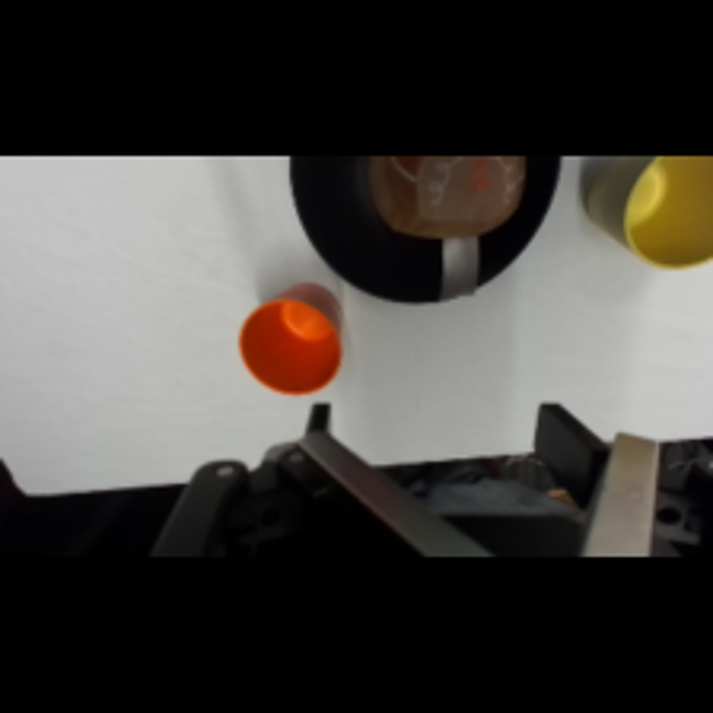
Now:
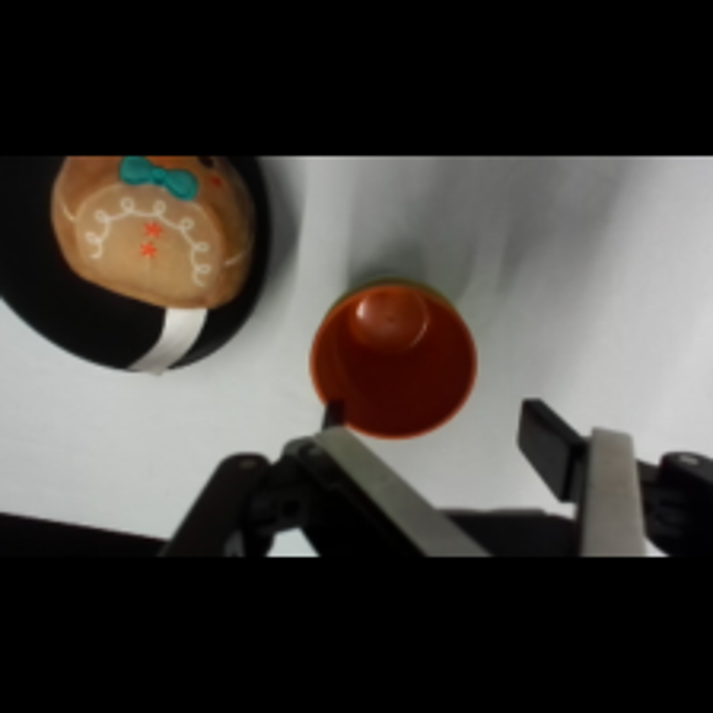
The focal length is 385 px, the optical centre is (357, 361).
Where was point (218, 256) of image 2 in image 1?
[516, 173]
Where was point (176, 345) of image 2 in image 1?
[463, 272]
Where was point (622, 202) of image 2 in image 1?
out of view
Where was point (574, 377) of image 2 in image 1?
out of view
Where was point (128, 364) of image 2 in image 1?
[437, 294]
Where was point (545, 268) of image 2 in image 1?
out of view
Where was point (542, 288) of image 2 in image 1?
out of view
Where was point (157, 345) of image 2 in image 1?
[444, 278]
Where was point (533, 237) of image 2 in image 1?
out of view
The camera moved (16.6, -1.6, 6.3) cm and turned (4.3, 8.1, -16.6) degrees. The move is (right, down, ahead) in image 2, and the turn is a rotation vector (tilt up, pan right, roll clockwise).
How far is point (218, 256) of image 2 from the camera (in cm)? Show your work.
In image 1: (516, 173)
Lens distortion: small
With the camera's turn undone = (516, 173) rotated by (-4.3, -8.1, 16.6) degrees = (491, 257)
Shift in x = 491 - 218 = 273 px
Pixels from centre = 491 - 357 = 134 px
Depth = (focal length × move right - pixels from centre × move ahead) / shift = (385 × 16.6 - 134 × 6.3) / 273 = (6391 - 844.2) / 273 = 5546.8 / 273 = 20.3 cm
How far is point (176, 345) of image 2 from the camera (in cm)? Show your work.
In image 1: (463, 272)
Lens distortion: small
With the camera's turn undone = (463, 272) rotated by (-4.3, -8.1, 16.6) degrees = (422, 329)
Shift in x = 422 - 176 = 246 px
Pixels from centre = 422 - 357 = 65 px
Depth = (focal length × move right - pixels from centre × move ahead) / shift = (385 × 16.6 - 65 × 6.3) / 246 = (6391 - 409.5) / 246 = 5981.5 / 246 = 24.3 cm
